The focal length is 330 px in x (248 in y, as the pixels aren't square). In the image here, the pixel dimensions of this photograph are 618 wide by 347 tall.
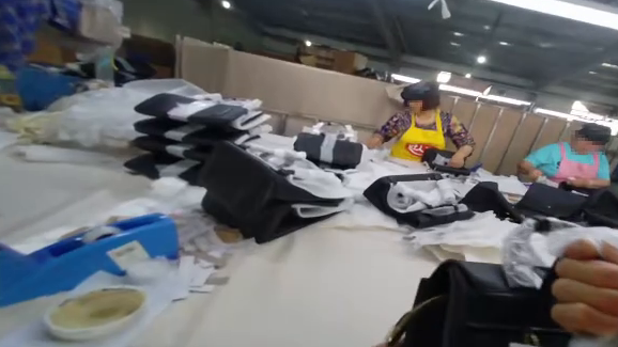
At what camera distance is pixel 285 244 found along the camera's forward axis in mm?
791

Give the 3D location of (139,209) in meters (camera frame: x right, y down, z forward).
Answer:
(-0.353, 0.108, 0.914)

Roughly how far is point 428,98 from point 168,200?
4.727 feet

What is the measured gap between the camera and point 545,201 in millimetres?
1177

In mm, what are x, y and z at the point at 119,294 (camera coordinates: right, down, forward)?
(-262, 238, 609)

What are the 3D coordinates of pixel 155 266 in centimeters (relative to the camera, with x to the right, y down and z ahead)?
(-24.0, 20.9, 67.4)

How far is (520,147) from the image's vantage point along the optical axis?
2.968m

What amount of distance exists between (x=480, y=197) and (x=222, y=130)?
88.8cm

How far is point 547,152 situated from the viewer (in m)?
1.902

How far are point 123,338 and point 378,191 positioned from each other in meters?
0.665

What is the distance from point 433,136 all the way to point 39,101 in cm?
202.2

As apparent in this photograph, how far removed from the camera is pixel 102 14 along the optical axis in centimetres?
166.0

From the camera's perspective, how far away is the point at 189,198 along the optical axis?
3.257ft

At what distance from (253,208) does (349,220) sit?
0.936ft

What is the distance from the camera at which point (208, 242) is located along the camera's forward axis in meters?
0.774

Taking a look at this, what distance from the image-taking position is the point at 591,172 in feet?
5.729

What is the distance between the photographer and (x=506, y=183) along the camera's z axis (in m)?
1.522

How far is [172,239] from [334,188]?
1.114ft
